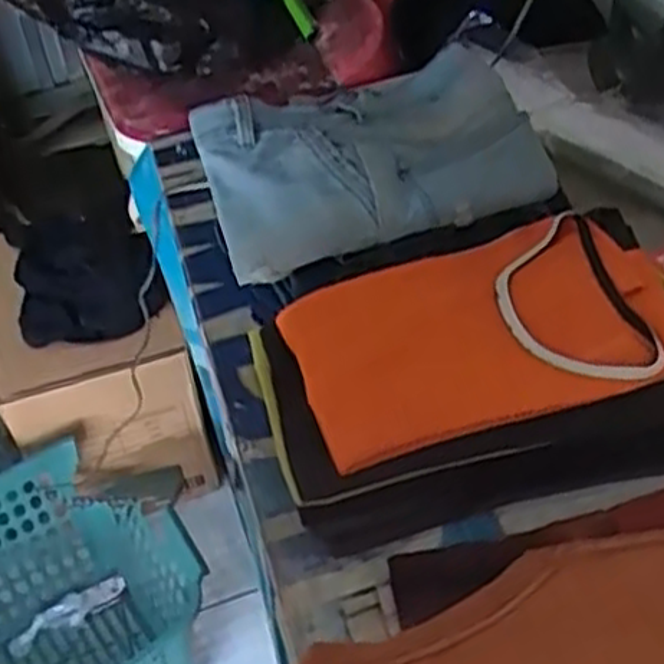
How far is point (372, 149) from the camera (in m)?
0.84
